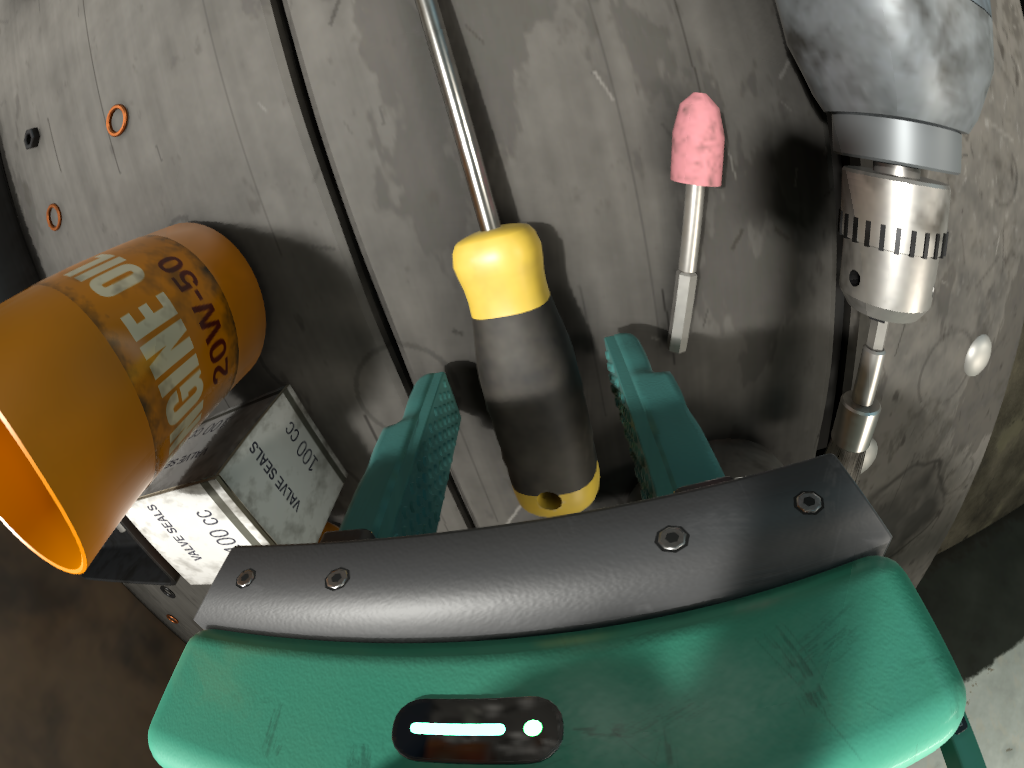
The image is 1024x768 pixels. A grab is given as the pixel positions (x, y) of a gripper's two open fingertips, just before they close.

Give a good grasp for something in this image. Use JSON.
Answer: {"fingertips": [[646, 226], [727, 233]]}

